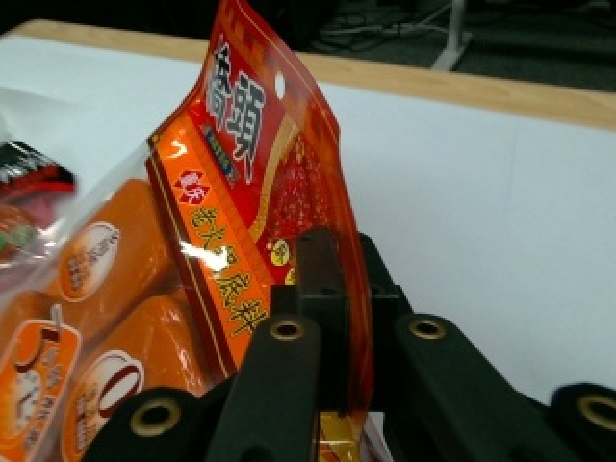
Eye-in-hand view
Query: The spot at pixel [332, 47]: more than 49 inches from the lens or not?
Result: Yes.
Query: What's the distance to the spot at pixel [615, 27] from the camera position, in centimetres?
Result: 157.2
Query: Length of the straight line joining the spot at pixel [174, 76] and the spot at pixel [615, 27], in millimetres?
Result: 1818
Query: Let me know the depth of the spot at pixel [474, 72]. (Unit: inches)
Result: 59.1
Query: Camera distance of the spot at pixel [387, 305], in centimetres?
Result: 8.0
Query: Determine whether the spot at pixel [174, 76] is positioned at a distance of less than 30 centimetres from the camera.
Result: No.
